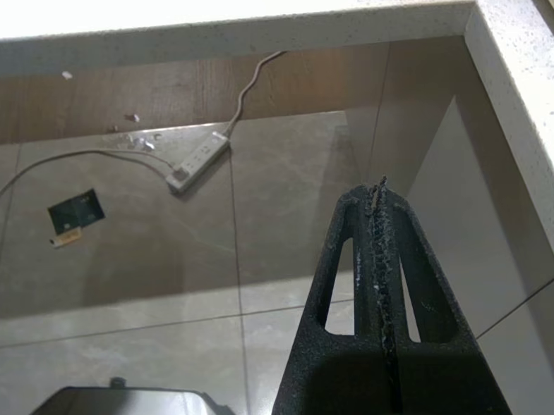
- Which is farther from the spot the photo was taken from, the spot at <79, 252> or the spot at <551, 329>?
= spot at <79, 252>
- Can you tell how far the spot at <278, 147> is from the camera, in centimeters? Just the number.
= 137.4
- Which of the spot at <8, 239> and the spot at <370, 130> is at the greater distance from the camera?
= spot at <8, 239>
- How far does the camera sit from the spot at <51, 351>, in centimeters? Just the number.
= 111.2
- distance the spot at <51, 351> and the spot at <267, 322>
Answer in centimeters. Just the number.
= 51.0
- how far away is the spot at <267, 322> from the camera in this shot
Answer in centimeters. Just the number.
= 111.2
